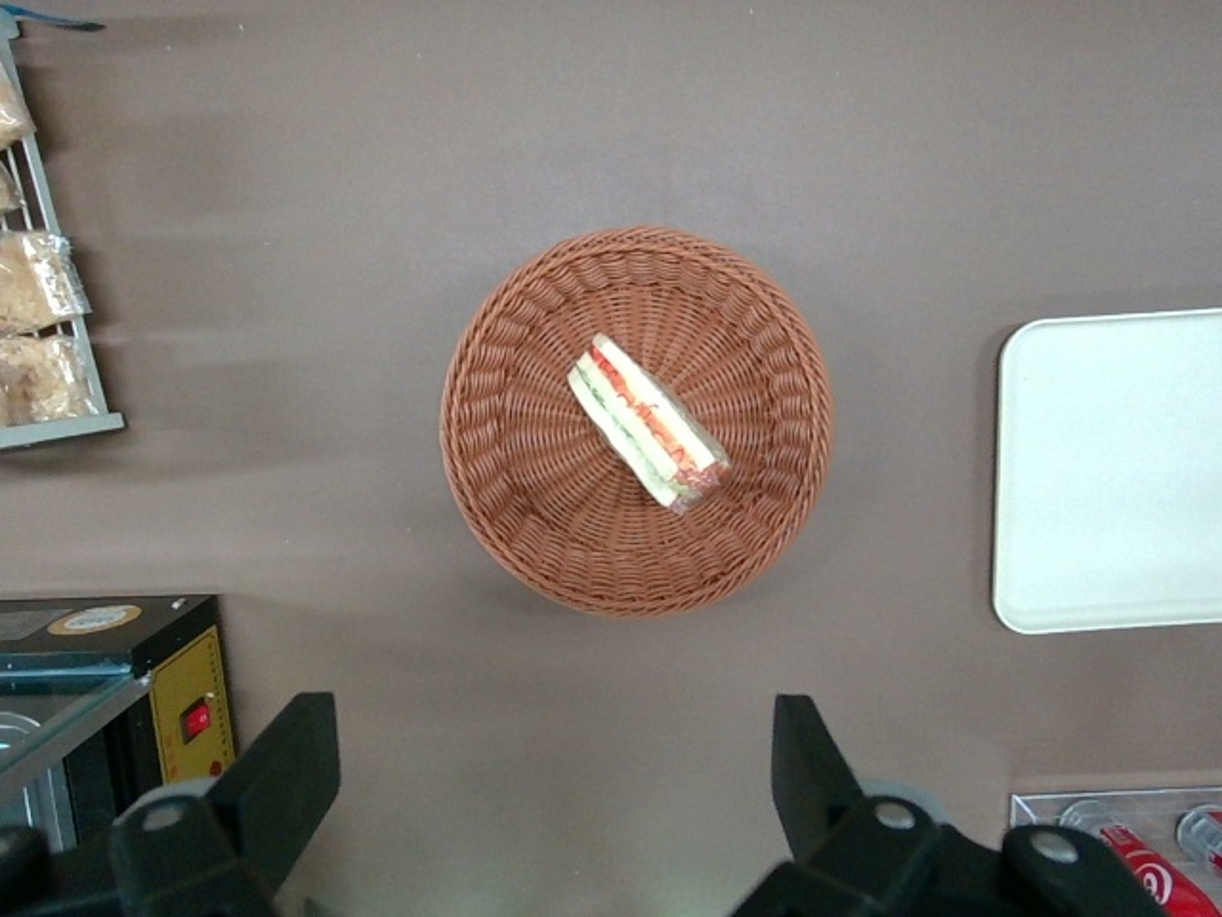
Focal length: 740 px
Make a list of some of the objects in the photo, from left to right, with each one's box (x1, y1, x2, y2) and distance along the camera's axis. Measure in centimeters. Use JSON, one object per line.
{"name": "packaged bread", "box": [0, 231, 88, 334], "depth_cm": 55.3}
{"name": "packaged bread", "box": [0, 334, 99, 426], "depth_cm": 56.4}
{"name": "gray metal rack", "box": [0, 10, 124, 449], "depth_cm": 53.9}
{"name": "brown wicker basket", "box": [441, 227, 832, 617], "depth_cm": 60.4}
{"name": "wrapped sandwich", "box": [567, 334, 729, 514], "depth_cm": 49.6}
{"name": "white rectangular tray", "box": [993, 309, 1222, 632], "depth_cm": 60.8}
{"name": "red soda can", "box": [1060, 800, 1222, 917], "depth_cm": 61.5}

